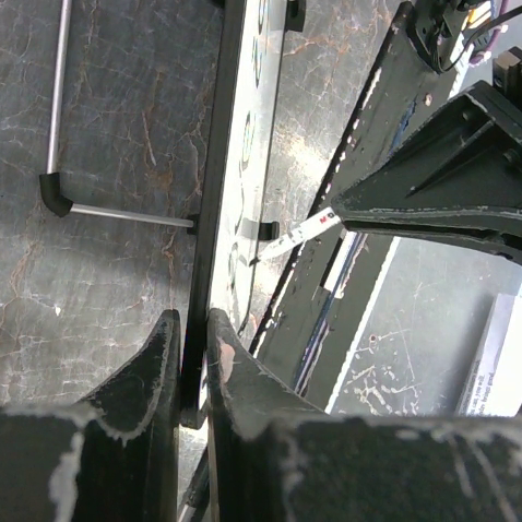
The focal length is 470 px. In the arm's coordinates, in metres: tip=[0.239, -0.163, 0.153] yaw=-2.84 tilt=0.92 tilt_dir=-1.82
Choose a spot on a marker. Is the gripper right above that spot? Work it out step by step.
Marker: at (309, 229)
Spot straight below the gripper: (49, 265)
Error right in the picture ≈ 0.114 m
Error up in the picture ≈ 0.021 m
Picture right, in the arm's axes = (cos(yaw), sin(yaw)) = (cos(-2.84), sin(-2.84)) = (-0.955, -0.297)
Picture up, in the arm's axes = (-sin(yaw), cos(yaw)) = (0.297, -0.955)
Move = error right * picture right + error up * picture up = 0.114 * (-0.955, -0.297) + 0.021 * (0.297, -0.955) = (-0.103, -0.054) m
New position = tip + move = (0.239, -0.163) + (-0.103, -0.054) = (0.136, -0.217) m
Distance to move = sqrt((-0.103)^2 + (-0.054)^2) = 0.116 m
Lined up (within 0.02 m)? 0.116 >= 0.02, so no
